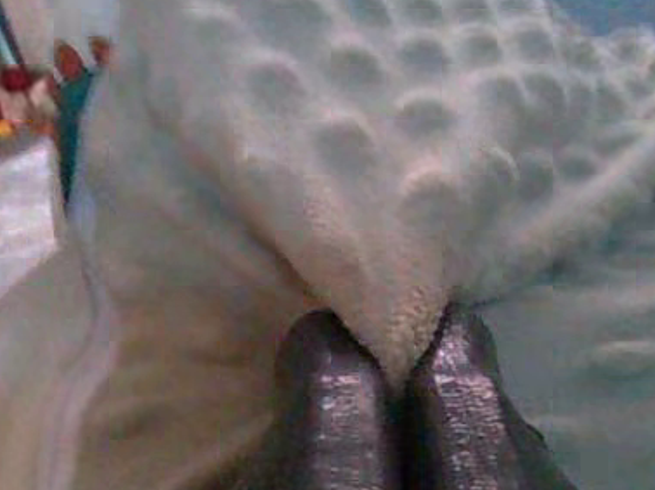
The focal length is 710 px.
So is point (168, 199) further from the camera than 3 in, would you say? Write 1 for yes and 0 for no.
1
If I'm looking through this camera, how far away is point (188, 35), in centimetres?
That's 12.5 cm.
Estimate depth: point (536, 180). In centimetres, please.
Roughly 11.9 cm from the viewpoint.
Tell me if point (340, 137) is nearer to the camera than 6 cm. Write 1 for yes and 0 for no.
0
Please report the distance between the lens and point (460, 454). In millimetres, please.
Estimated at 64 mm.
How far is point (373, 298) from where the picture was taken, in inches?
I'd estimate 3.3 in.
